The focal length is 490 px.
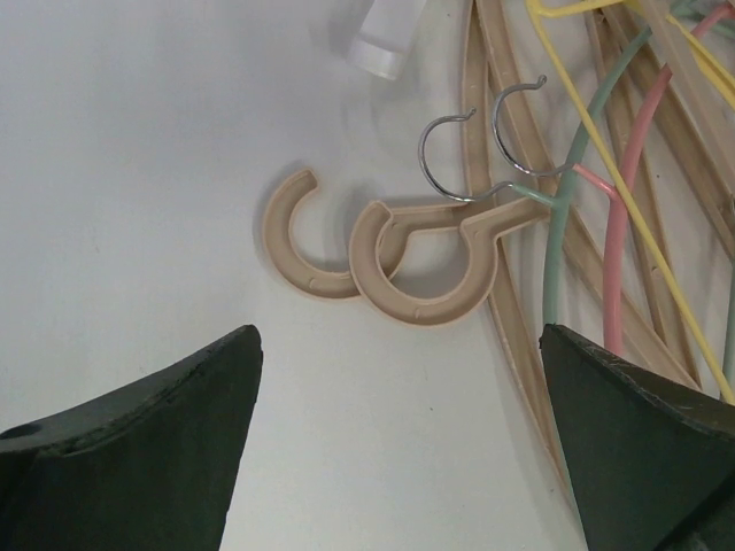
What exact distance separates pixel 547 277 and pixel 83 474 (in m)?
0.241

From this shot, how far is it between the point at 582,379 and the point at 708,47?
12.76 inches

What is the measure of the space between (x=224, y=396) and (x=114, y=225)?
7.57 inches

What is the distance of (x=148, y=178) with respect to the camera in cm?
28.1

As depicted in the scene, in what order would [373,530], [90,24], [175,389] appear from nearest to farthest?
[175,389] < [373,530] < [90,24]

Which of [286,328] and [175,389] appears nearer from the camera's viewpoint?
[175,389]

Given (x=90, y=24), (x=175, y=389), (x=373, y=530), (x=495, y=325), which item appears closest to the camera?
(x=175, y=389)

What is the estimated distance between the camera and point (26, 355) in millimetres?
259

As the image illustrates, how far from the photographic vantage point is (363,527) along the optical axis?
246 millimetres

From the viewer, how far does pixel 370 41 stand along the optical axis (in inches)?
11.66

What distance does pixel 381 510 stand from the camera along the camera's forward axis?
0.248m

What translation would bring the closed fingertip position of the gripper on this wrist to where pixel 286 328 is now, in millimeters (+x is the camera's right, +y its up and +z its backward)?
(-53, -10, -117)

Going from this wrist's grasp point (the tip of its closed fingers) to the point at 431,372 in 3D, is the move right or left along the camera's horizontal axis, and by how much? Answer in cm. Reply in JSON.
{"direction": "right", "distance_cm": 2.4}

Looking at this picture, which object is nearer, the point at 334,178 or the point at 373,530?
the point at 373,530

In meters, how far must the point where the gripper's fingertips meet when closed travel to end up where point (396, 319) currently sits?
0.114

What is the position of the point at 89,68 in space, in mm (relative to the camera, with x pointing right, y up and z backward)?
(-159, 119, -295)

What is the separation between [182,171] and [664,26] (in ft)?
0.954

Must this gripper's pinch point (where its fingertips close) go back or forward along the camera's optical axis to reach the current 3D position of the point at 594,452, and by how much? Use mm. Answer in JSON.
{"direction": "back", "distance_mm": 45}

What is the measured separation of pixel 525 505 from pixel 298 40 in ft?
0.970

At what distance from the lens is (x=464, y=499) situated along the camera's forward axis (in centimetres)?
25.0

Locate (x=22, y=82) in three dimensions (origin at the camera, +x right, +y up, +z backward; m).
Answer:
(-0.193, 0.109, -0.292)

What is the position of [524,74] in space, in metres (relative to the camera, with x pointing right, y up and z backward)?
(0.099, 0.126, -0.302)

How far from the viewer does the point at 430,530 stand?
0.246 m

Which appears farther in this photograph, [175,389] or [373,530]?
[373,530]

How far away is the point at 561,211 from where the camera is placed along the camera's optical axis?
0.270 m

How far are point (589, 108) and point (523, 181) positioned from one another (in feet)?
0.216

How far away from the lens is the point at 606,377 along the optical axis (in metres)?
0.097
